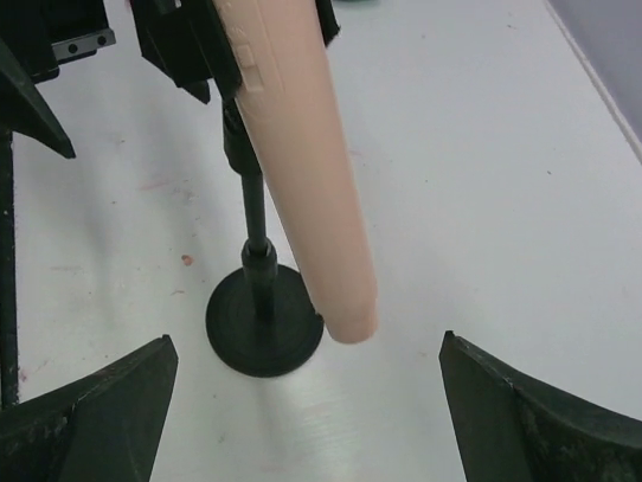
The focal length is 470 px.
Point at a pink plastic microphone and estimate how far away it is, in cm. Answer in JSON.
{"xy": [284, 100], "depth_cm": 14.4}
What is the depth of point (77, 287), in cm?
43.5
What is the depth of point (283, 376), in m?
0.421
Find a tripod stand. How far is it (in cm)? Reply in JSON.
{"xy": [264, 325], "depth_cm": 42.4}
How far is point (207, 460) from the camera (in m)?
0.389
